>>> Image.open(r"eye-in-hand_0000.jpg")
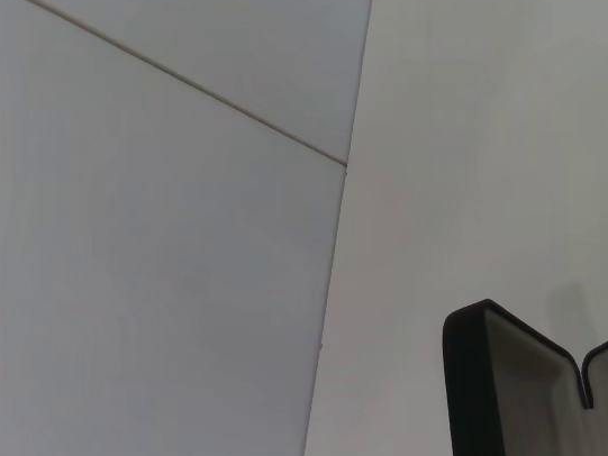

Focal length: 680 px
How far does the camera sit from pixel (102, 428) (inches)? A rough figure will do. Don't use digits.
Thirteen inches.
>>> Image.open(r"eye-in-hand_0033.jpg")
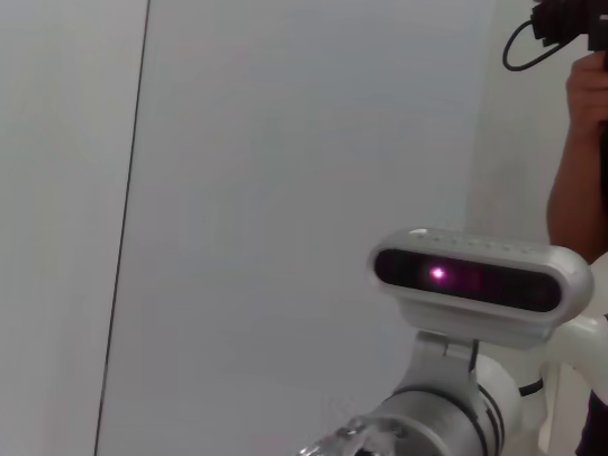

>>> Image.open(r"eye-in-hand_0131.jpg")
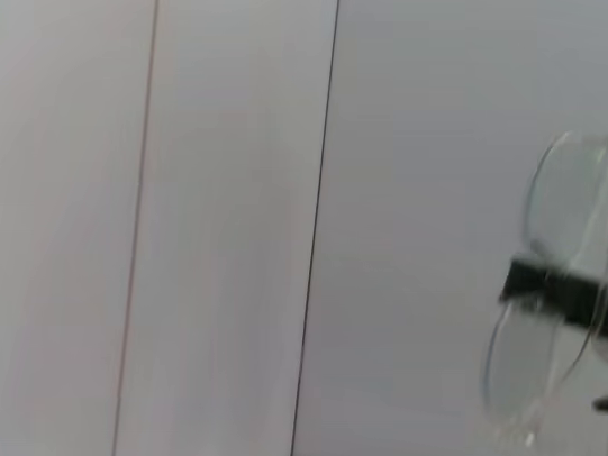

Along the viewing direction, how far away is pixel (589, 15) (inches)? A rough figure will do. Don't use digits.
Thirty inches.
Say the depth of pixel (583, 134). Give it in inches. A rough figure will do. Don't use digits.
Thirty inches.
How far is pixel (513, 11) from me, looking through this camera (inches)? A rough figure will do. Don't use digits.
Thirty-one inches.
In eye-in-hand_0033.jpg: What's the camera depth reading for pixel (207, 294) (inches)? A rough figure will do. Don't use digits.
Twenty-nine inches.
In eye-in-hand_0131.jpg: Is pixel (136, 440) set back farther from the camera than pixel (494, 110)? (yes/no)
No.
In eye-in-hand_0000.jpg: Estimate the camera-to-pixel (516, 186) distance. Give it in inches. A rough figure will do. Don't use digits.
Fourteen inches.
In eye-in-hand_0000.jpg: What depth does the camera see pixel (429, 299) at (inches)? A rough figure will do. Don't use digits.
Fifteen inches.
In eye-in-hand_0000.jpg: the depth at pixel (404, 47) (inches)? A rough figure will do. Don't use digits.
Nineteen inches.
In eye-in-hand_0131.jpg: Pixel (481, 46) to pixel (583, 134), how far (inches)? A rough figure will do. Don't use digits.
Six inches.
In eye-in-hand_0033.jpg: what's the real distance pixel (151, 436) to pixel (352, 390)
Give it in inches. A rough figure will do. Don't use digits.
Nine inches.
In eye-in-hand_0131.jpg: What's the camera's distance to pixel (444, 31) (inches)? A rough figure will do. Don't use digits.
Thirty-two inches.
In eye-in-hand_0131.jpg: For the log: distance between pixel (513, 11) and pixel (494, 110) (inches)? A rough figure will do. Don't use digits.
Four inches.
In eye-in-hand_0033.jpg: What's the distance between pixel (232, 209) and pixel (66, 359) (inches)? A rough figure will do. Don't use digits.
Nine inches.
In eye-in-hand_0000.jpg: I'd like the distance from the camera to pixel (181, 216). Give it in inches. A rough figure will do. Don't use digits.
Sixteen inches.
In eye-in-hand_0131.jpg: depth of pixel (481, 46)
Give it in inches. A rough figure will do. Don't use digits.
Thirty-one inches.
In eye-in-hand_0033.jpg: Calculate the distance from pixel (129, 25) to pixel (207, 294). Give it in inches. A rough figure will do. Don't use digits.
Eleven inches.
